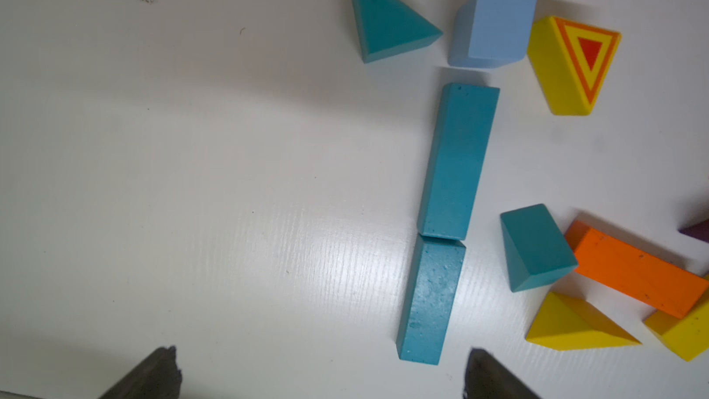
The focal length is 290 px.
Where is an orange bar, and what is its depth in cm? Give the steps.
Position in the image: (621, 267)
Edges: (622, 292), (641, 250)
Size in the image = √((641 − 622)² + (292 − 250)²) = 46 px
Physical size ≈ 2.8 cm
Distance from the camera = focal length × physical size ÷ size in the image = 290 × 2.8 ÷ 46 = 17.7 cm
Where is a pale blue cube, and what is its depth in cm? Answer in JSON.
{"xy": [493, 27], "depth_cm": 15.0}
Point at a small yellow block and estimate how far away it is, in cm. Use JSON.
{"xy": [568, 325], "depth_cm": 19.1}
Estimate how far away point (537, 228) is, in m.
0.192
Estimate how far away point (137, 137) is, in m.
0.205
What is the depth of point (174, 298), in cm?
23.4
